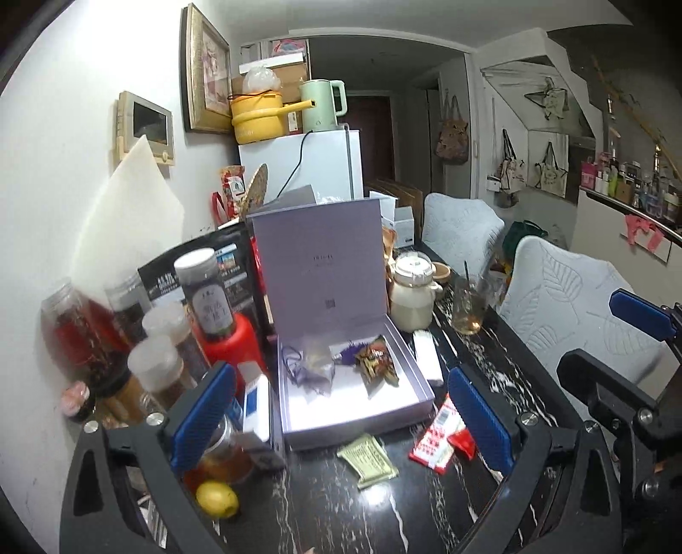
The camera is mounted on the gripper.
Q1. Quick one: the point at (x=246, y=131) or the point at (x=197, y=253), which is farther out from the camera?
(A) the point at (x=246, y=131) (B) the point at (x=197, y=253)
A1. A

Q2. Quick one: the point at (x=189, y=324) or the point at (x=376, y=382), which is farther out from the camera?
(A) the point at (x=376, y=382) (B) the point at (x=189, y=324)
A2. A

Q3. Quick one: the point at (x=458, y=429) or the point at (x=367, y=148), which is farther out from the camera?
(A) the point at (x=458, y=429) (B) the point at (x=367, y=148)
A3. B

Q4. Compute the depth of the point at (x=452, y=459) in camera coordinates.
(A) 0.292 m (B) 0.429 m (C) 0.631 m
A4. A

